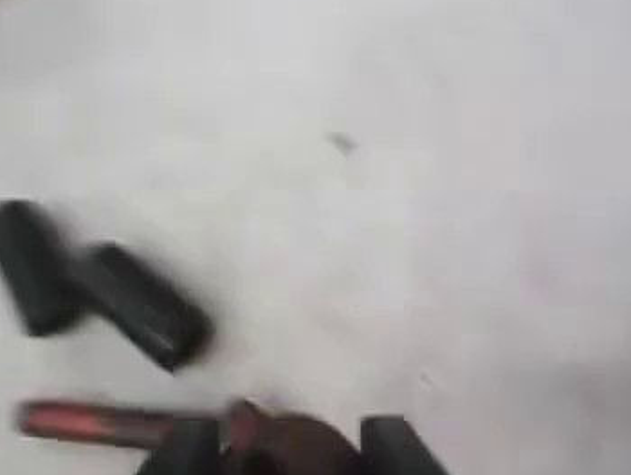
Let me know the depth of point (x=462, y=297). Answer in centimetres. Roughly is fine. 21
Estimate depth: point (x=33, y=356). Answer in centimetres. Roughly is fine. 25
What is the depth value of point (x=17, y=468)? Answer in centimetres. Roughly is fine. 24
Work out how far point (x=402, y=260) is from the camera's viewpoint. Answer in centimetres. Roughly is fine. 22
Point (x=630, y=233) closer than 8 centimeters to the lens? No
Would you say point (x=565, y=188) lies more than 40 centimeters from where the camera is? No
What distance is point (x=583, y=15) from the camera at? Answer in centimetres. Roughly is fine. 21
